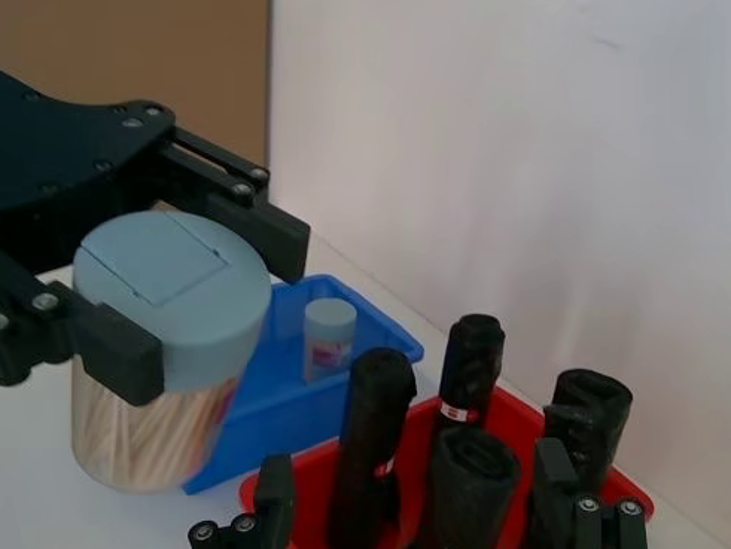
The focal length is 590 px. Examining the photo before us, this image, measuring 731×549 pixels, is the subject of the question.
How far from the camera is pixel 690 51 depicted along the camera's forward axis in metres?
0.41

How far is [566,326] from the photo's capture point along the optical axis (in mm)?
558

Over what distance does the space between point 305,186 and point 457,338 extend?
559 millimetres

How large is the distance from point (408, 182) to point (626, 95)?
296 millimetres

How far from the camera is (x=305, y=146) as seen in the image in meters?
0.90

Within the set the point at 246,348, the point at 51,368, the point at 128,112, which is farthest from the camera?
the point at 51,368

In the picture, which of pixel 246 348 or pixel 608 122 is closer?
pixel 246 348

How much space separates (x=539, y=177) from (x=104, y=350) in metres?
0.49

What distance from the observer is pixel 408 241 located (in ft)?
2.41

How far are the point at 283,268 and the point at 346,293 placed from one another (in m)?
0.46

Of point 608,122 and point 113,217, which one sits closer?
point 113,217

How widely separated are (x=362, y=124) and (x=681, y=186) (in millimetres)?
428

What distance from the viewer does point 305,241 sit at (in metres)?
0.17

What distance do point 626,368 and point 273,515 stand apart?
0.45 meters

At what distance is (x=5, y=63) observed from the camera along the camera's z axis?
0.72 meters

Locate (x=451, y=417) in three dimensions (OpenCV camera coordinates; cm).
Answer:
(6.6, 10.8, 43.9)

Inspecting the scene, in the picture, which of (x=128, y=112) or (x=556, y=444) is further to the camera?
(x=128, y=112)

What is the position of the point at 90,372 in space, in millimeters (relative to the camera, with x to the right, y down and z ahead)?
(-63, 23, 137)

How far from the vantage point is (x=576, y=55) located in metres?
0.49

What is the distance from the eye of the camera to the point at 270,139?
977 mm

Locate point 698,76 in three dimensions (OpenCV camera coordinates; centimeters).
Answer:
(24.3, -14.5, 41.4)

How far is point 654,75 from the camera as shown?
441mm

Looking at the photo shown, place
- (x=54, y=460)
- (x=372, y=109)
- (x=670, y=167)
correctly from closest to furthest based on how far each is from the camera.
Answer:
(x=670, y=167) < (x=54, y=460) < (x=372, y=109)
